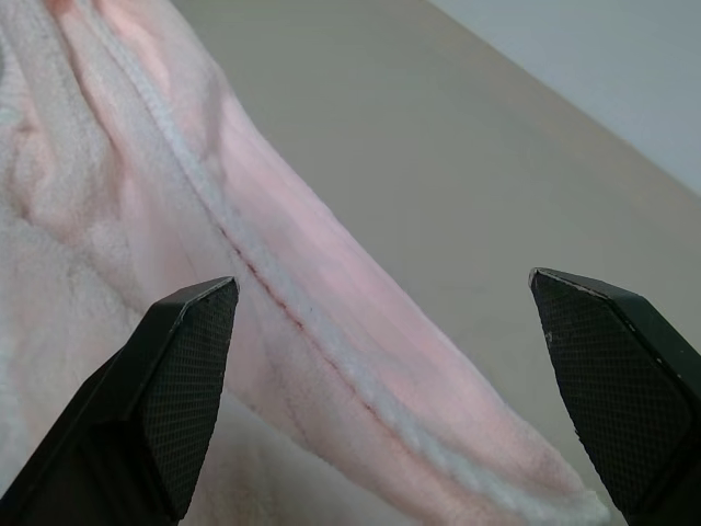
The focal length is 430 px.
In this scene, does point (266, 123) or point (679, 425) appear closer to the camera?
point (679, 425)

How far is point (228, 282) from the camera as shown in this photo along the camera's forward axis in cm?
10.0

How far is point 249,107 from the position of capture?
10.50 inches

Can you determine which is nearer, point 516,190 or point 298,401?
point 298,401

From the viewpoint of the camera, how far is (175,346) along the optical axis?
0.229 ft

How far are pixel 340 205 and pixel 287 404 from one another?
0.138 metres

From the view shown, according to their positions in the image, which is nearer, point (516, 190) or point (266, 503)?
point (266, 503)

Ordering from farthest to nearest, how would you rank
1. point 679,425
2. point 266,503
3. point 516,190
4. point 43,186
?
1. point 516,190
2. point 43,186
3. point 266,503
4. point 679,425

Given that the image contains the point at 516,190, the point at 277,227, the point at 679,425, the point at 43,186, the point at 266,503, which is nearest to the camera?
the point at 679,425

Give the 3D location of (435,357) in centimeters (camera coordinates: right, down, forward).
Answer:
(3.8, 4.0, 18.3)

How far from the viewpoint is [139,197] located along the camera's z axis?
152mm

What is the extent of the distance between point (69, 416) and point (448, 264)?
203mm

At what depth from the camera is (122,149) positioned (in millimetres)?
163

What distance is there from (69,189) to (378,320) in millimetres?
126

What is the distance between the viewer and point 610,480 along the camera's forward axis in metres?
0.074

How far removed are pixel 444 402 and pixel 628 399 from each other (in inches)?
3.17

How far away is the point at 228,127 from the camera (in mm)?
228

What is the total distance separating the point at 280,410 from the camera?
0.118m

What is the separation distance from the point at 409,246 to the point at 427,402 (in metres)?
0.110

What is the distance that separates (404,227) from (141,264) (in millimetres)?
149

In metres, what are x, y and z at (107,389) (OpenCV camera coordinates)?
(-0.034, 0.018, 0.061)

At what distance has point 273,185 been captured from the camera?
0.219 meters

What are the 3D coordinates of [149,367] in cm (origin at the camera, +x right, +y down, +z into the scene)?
(-2.9, 1.6, 6.4)
